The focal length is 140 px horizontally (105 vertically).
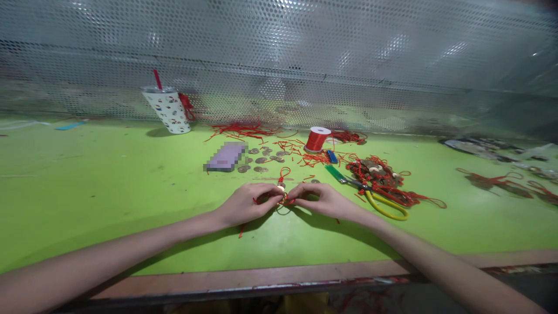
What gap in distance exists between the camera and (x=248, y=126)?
0.608 metres

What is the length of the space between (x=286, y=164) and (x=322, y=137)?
172mm

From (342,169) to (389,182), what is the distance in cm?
12.2

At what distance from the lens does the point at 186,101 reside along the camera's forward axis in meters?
0.464

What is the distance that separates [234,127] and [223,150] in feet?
0.671

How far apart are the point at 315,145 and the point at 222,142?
328 mm

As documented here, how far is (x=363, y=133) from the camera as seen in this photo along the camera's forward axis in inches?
27.04

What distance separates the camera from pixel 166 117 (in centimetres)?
44.0

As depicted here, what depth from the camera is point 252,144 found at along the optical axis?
0.494 meters

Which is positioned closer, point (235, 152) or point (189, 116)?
point (235, 152)

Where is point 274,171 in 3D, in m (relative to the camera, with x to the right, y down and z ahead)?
(-0.018, 0.055, 0.380)

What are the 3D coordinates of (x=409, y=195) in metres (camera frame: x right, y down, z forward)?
(0.322, 0.130, 0.344)

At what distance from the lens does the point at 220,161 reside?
1.287 ft

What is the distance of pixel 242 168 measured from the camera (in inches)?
14.76

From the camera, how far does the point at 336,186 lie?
356mm

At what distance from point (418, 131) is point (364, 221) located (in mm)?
931

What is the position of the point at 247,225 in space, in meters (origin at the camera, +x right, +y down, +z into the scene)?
(-0.061, 0.163, 0.245)

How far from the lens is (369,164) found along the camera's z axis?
0.404m

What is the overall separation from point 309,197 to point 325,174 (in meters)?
0.118
